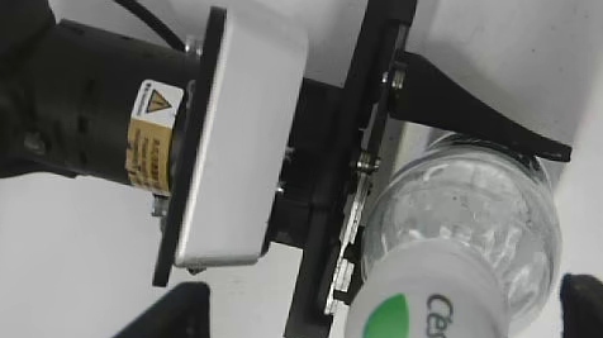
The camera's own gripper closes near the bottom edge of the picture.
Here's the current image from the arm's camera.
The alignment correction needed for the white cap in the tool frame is 1 cm right and 0 cm up.
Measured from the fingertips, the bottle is 2 cm away.
